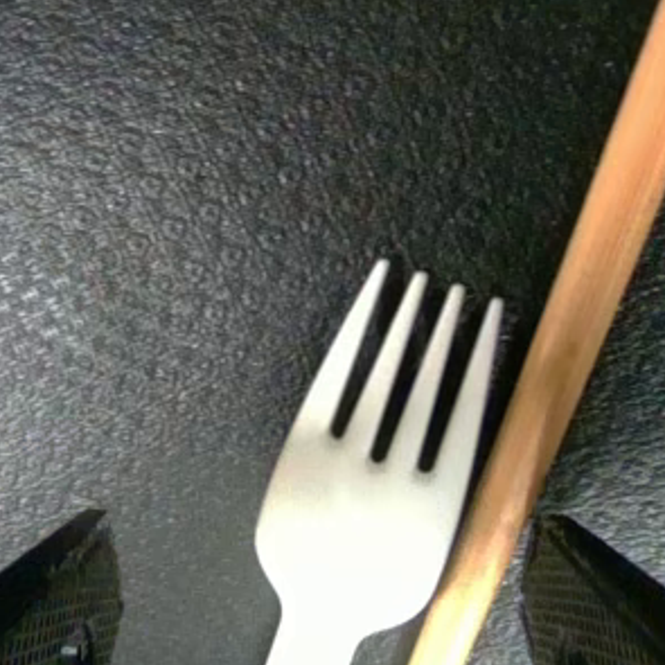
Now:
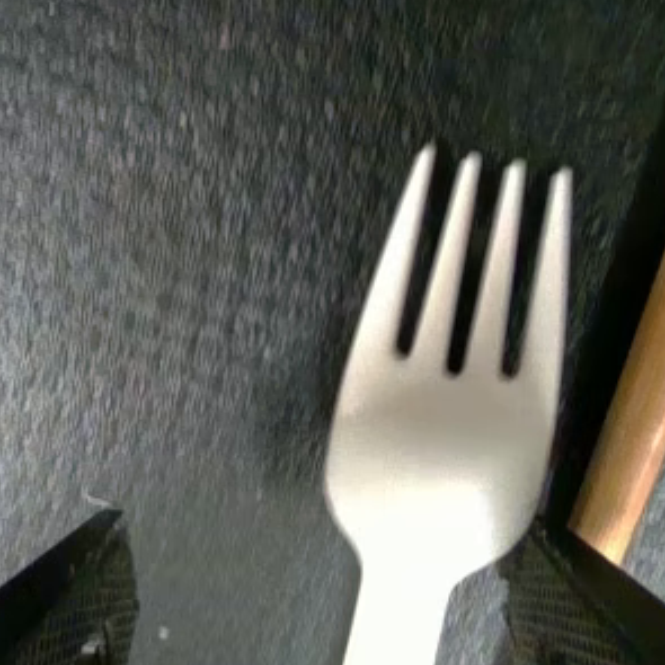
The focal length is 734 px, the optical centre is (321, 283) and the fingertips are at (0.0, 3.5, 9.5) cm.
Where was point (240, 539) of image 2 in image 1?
[191, 556]
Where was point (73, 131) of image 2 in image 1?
[61, 174]
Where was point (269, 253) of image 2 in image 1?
[223, 297]
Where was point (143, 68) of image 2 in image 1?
[129, 127]
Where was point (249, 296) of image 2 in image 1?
[203, 332]
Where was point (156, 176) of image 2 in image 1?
[132, 219]
